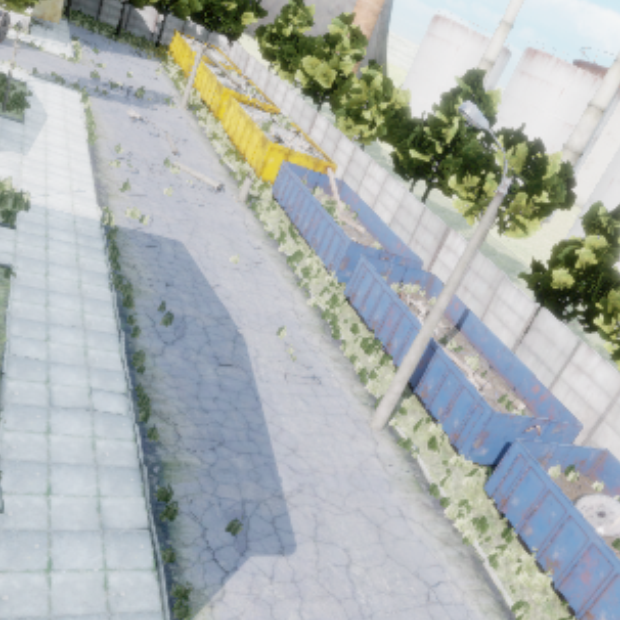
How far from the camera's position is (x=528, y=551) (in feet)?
60.7

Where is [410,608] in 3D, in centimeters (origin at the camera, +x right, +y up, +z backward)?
(238, -703, -1490)

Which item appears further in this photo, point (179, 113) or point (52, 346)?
point (179, 113)

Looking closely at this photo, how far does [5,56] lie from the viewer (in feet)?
148

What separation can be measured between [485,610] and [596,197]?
5796 cm

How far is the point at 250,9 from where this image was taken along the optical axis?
261 feet

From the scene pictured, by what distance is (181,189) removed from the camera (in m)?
35.4

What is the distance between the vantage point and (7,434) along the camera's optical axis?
598 inches

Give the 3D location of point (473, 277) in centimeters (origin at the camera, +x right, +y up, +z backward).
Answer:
(857, 165, -3352)

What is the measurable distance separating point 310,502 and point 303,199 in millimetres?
22815

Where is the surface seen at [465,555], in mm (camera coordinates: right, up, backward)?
(4306, -6762, -17388)

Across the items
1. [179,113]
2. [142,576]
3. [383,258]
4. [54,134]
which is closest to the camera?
[142,576]

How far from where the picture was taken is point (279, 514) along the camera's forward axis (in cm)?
1612

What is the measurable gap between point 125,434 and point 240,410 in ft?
12.6

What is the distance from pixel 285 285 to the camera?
96.7ft

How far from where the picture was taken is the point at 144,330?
21.5 metres

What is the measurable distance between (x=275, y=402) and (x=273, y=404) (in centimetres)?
17

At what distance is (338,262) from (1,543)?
21614 millimetres

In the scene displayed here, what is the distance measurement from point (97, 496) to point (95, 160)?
23.5 meters

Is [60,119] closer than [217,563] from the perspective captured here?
No

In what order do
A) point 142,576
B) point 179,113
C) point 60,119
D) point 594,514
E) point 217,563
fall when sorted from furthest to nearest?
point 179,113, point 60,119, point 594,514, point 217,563, point 142,576

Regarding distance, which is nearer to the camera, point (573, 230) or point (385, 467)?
point (385, 467)

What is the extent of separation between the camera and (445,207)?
62.6 meters
